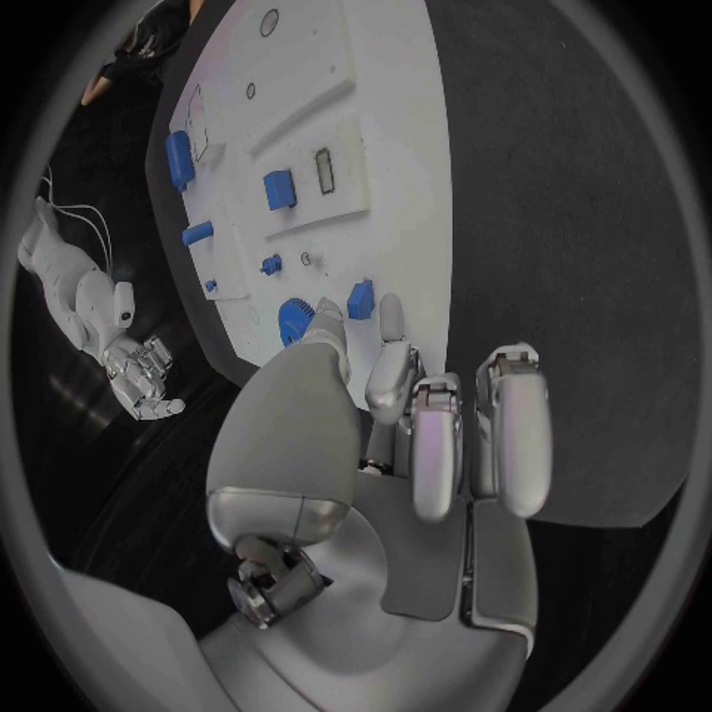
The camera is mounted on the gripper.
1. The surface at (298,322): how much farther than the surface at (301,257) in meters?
0.042 meters
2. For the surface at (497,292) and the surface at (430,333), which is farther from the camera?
the surface at (430,333)
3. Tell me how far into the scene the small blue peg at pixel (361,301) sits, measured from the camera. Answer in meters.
0.133 meters
